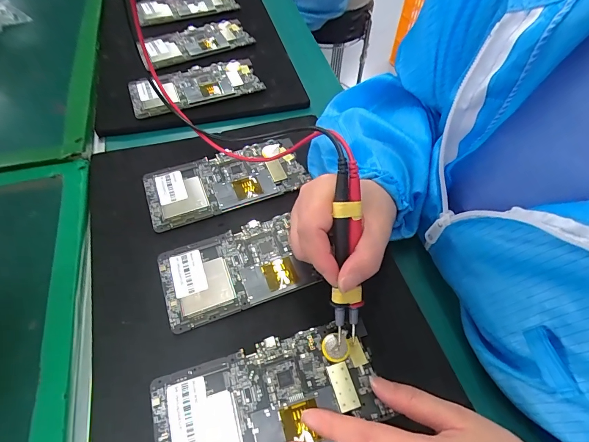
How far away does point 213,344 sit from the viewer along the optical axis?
254 millimetres

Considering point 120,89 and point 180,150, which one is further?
point 120,89

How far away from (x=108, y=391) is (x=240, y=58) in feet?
1.356

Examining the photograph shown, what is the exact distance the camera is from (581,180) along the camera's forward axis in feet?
0.611

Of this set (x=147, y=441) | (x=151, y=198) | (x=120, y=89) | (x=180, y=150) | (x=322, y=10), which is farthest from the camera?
(x=322, y=10)

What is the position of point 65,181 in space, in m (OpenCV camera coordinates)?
(-0.224, -0.038, 0.332)

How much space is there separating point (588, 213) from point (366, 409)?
0.575ft

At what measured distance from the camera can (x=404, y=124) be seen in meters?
0.323

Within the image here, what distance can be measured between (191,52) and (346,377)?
45.4cm

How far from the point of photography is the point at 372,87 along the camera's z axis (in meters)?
0.369

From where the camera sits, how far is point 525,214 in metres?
0.195

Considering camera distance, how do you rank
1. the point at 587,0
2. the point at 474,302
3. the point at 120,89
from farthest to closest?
the point at 120,89 > the point at 474,302 > the point at 587,0

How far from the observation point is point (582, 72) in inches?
7.44

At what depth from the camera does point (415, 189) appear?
28.4 centimetres

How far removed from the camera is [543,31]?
6.59 inches

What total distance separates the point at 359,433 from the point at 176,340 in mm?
143

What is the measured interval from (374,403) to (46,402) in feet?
0.722

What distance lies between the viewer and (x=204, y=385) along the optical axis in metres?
0.236

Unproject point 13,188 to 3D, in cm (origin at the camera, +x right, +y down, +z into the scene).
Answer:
(-27.2, -3.2, 32.9)

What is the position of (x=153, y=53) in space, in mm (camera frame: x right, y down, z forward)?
(-200, -237, 481)

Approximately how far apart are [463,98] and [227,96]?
0.970 ft

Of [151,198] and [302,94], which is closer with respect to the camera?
[151,198]

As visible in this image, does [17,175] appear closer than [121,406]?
No
